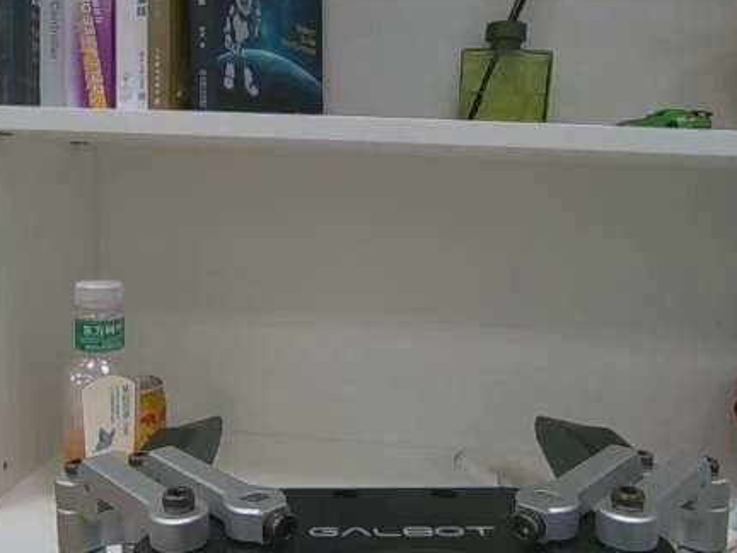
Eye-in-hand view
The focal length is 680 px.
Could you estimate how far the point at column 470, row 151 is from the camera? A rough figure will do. 0.56 meters
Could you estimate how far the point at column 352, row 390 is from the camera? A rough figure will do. 0.77 meters
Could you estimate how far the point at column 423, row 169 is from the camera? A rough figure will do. 0.73 meters
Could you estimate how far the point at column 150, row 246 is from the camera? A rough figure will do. 0.76 meters
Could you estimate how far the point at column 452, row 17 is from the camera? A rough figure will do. 0.71 meters
